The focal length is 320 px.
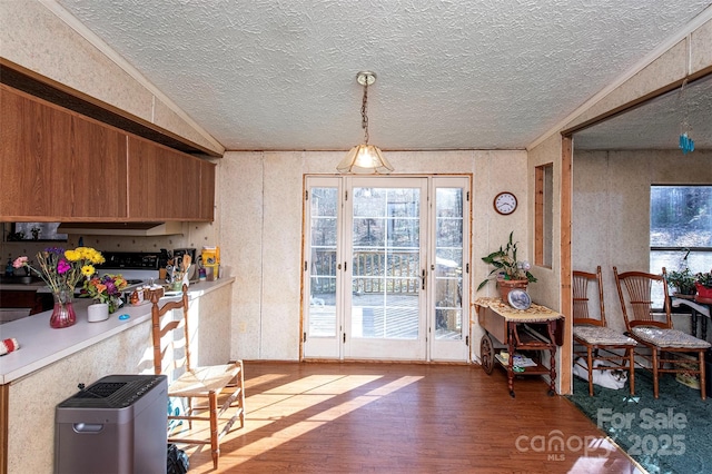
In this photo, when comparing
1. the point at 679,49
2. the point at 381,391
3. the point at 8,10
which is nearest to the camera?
the point at 8,10

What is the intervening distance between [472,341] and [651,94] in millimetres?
2694

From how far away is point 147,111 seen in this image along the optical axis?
2.30 metres

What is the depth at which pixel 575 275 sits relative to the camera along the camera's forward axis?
3.52 m

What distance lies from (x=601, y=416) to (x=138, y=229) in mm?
4390

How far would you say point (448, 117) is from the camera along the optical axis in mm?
2760

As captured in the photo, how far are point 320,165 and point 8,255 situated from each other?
3642mm

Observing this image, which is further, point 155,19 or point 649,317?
point 649,317

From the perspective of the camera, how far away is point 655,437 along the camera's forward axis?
232 centimetres

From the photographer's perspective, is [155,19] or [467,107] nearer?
[155,19]

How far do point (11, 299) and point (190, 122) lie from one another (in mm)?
2438

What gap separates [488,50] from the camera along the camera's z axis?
1.83m

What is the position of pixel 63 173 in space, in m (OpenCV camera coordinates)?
(-1.56, -0.34, 1.69)

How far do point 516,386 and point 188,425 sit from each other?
2.92 metres

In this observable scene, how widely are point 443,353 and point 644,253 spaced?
2.55 m

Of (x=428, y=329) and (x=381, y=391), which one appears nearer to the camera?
(x=381, y=391)

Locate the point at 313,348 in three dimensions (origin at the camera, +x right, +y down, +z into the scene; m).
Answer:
(-0.50, 1.30, 3.68)

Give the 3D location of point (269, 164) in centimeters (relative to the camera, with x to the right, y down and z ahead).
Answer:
(-101, -85, 370)

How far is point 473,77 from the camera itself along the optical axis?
6.97 ft

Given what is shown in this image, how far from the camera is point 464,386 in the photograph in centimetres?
308

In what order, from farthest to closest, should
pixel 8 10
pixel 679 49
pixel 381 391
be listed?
pixel 381 391
pixel 679 49
pixel 8 10

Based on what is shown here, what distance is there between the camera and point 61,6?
5.07 ft

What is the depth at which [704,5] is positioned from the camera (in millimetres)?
1467
